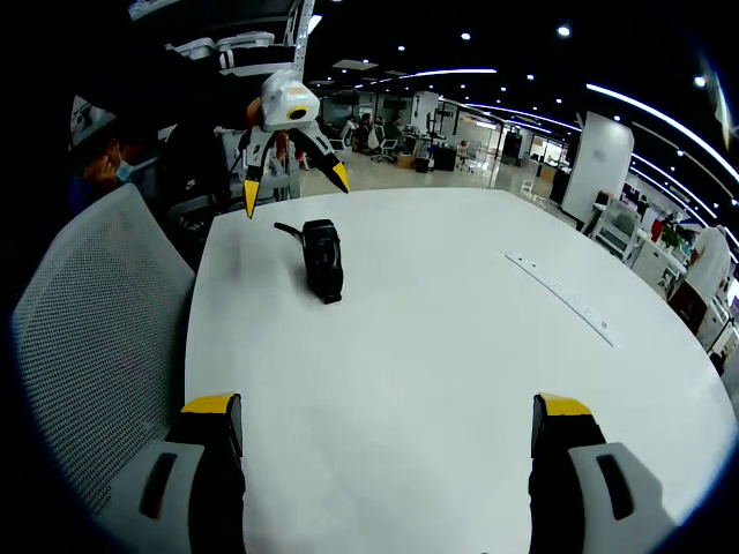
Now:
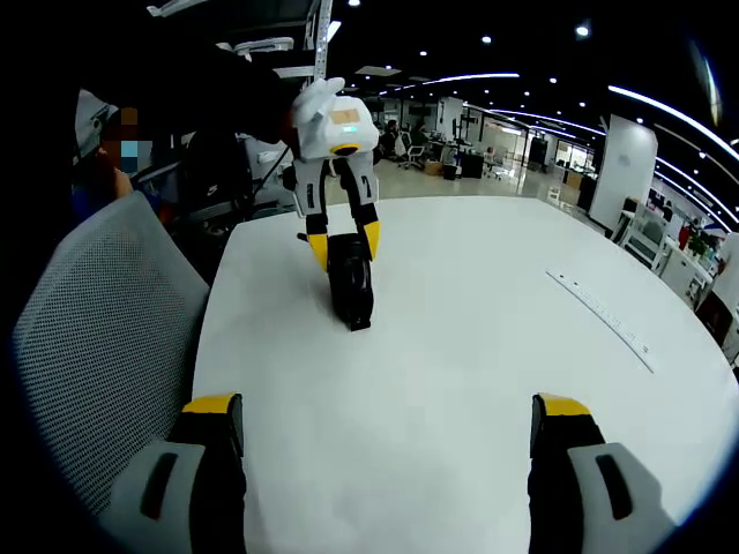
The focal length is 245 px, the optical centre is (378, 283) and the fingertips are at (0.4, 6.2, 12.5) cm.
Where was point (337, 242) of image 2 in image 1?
[311, 226]
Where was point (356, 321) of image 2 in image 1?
[329, 295]
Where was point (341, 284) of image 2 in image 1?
[314, 263]
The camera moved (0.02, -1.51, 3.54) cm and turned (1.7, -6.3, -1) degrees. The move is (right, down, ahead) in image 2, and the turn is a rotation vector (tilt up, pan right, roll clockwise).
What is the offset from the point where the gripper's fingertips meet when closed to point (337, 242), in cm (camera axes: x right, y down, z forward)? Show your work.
Same point in image 1: (311, 226)
Lens distortion: small
Corrected for the turn = (311, 226) rotated by (-1.7, 6.3, 1) degrees = (340, 234)
Parallax in y = 234 − 242 = -8 px, too small to triangulate
Depth ≈ 27.2 cm
Right of the camera = (x − centre x) × depth ÷ focal length = (337 − 378) × 27.2 ÷ 245 = -4.6 cm
Down from the camera = (y − centre y) × depth ÷ focal length = (242 − 283) × 27.2 ÷ 245 = -4.6 cm
From the fingertips = (right, down, depth) − fingertips = (-4.6, -4.6, 27.2) − (0.4, 6.2, 12.5) = (-5.0, -10.8, 14.7) cm
Would closing now pinch that exact spot? no
